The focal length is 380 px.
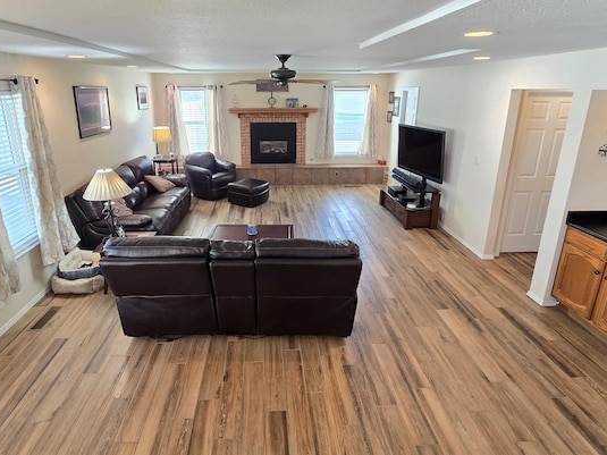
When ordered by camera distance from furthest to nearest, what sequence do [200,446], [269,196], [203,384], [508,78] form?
[269,196] > [508,78] > [203,384] > [200,446]

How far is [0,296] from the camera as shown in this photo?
3.13 m

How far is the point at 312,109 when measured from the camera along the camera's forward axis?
868 cm

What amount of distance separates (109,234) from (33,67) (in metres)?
1.94

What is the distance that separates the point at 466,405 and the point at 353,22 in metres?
2.59

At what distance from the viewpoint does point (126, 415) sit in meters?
2.56

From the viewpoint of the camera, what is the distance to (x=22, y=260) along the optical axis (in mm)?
3565

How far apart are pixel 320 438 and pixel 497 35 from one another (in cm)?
264

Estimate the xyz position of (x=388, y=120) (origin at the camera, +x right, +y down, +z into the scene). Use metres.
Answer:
(1.94, -2.44, 8.93)

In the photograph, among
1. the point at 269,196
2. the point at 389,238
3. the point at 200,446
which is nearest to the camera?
the point at 200,446

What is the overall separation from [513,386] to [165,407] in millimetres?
2559

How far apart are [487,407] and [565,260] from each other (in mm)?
1952

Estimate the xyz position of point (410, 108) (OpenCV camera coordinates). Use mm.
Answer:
(2025, -2274, 7460)

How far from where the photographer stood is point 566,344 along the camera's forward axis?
3486mm

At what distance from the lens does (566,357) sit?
330 cm

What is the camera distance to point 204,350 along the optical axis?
3.25 m

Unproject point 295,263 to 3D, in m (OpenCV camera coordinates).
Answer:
(-0.07, 0.29, 3.01)

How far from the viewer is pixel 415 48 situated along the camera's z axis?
2.93 m

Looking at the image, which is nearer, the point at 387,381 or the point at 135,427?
the point at 135,427

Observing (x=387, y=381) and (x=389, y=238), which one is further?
(x=389, y=238)

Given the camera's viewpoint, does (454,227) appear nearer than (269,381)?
No

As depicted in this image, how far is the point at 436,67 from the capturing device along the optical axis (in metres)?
5.98

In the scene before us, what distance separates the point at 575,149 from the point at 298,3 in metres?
3.36
